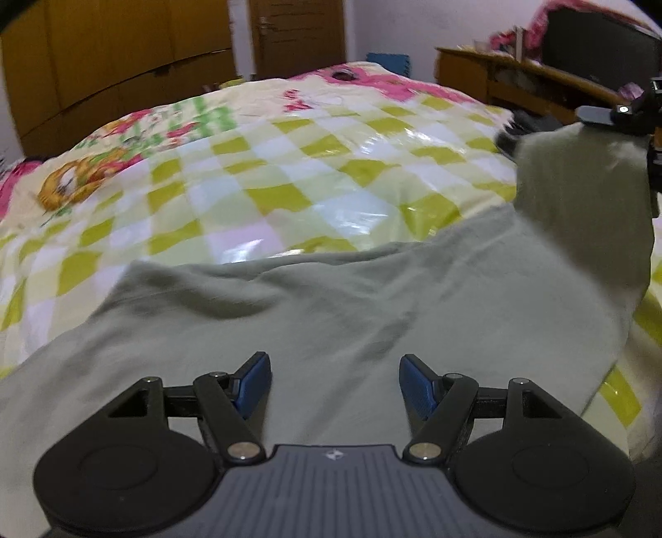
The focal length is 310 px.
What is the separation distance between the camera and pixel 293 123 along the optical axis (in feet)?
1.506

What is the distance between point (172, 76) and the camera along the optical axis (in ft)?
4.757

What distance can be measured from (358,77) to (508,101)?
635 millimetres

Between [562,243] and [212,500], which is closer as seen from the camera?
[212,500]

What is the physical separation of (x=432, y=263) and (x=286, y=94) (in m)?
0.647

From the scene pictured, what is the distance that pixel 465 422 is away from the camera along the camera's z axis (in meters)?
0.070

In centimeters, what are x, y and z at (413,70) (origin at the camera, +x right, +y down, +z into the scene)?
(59.7, -160.4, 182.7)

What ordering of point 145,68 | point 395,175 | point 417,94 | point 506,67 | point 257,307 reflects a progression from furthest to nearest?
point 145,68 → point 506,67 → point 417,94 → point 395,175 → point 257,307

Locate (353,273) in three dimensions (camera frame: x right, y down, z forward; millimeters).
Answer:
(14, -8, 205)

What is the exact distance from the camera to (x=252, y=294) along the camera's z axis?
0.191m

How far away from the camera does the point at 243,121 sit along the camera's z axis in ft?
1.654

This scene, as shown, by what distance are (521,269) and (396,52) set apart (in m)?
2.484

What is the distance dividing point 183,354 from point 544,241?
28.3 cm

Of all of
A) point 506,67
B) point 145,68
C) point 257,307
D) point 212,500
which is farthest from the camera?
point 145,68

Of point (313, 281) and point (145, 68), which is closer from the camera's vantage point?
point (313, 281)

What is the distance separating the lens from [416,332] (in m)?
0.173

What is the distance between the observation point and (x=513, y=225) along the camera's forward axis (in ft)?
0.776

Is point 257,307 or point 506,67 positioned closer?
point 257,307

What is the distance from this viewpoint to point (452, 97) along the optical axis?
26.41 inches

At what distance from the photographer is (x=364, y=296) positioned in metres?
0.195

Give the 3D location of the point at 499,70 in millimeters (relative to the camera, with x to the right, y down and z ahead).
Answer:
(709, -921, 931)

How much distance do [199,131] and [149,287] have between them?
437 millimetres

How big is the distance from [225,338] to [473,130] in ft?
1.584
